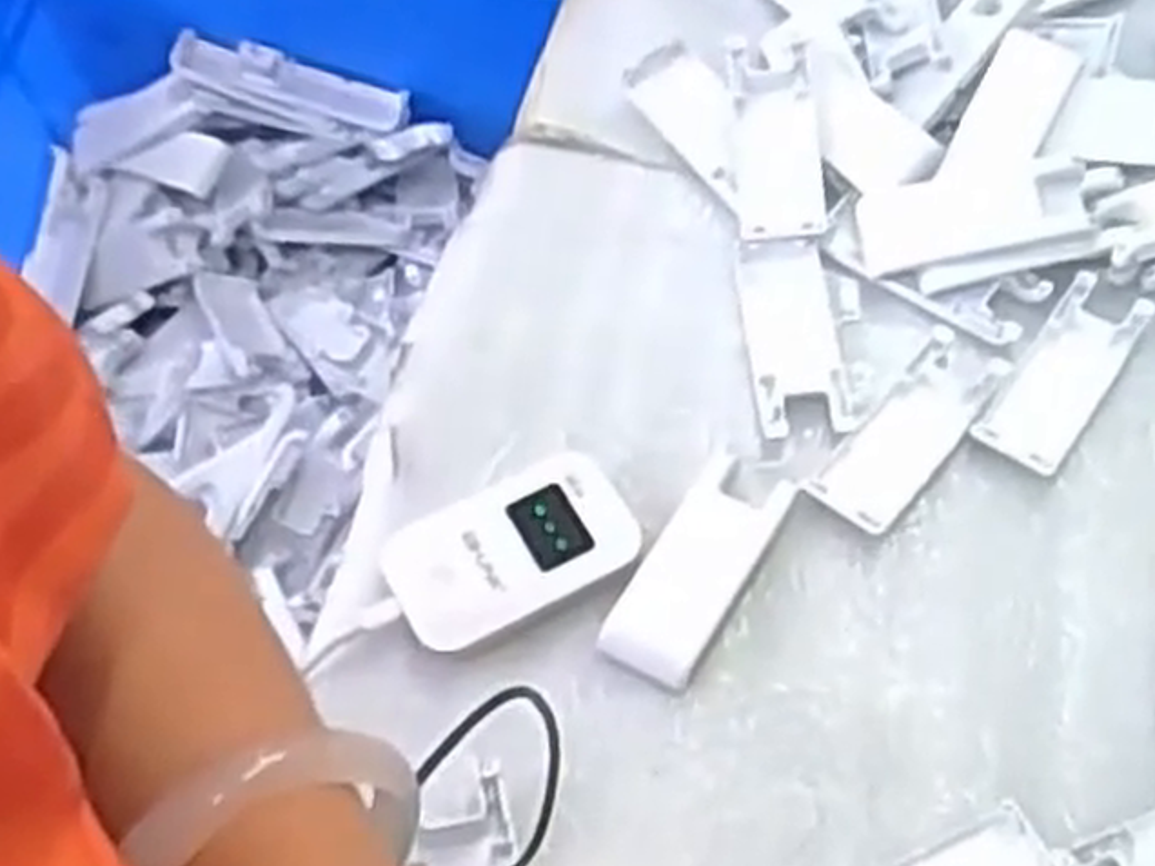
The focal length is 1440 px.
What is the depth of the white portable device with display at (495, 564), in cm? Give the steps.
Endpoints: (400, 608), (621, 496)
Real size ≈ 10.0 cm
Apparent size = √((621 − 400)² + (608 − 496)²) = 248 px
Depth = focal length × real size / apparent size = 1440 × 10.0 / 248 = 58.1 cm
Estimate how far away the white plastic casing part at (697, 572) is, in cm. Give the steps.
Endpoints: (736, 457), (613, 661)
Real size ≈ 9.7 cm
Apparent size = √((736 − 613)² + (661 − 457)²) = 238 px
Depth = focal length × real size / apparent size = 1440 × 9.7 / 238 = 58.7 cm
